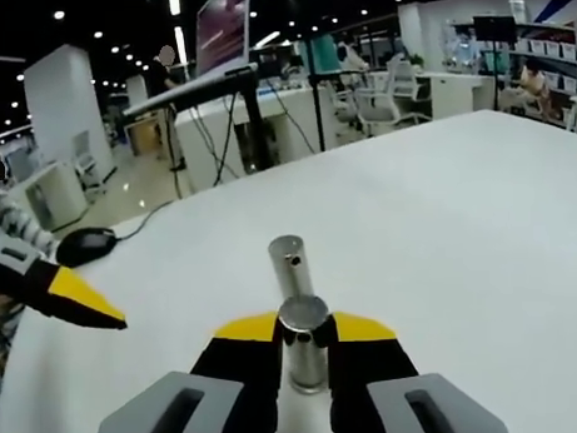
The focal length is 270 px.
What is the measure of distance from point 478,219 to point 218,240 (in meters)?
0.276

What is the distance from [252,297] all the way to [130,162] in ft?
18.015

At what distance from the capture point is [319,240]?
0.249 meters

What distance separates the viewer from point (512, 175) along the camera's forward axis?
0.274m

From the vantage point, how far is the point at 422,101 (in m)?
3.051

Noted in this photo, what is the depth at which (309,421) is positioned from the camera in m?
0.110

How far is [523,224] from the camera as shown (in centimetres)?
19.1

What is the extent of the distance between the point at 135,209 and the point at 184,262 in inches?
103.10

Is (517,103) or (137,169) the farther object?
(137,169)

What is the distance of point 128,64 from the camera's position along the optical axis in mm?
4058

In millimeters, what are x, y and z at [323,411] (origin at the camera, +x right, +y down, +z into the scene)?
(17, 105, 114)

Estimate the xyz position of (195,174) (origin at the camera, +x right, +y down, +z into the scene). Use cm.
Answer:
(-66.6, -29.3, 180.6)

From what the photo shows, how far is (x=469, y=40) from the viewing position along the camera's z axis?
292.3 centimetres

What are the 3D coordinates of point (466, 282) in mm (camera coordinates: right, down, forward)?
(133, 52, 163)

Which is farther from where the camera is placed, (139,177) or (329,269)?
(139,177)

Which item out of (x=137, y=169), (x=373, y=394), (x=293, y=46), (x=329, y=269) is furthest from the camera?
(x=293, y=46)

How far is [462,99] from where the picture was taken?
100.63 inches

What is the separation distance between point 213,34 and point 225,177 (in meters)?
1.338

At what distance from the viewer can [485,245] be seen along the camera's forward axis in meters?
0.188

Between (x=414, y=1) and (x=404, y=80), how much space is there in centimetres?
328.4

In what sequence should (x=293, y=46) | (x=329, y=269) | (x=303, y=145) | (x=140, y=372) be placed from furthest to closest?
(x=293, y=46), (x=303, y=145), (x=329, y=269), (x=140, y=372)

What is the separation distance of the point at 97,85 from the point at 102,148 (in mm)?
1514

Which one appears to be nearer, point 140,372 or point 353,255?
point 140,372
